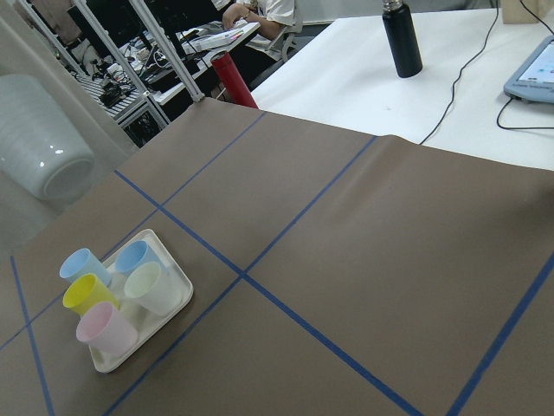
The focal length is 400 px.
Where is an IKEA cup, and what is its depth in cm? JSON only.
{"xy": [149, 286], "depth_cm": 73.8}
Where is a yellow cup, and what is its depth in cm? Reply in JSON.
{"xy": [87, 290], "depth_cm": 79.8}
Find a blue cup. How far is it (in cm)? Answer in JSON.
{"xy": [137, 253], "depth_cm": 80.1}
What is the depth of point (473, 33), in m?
1.136
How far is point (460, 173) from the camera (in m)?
0.667
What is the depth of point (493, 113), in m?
0.884
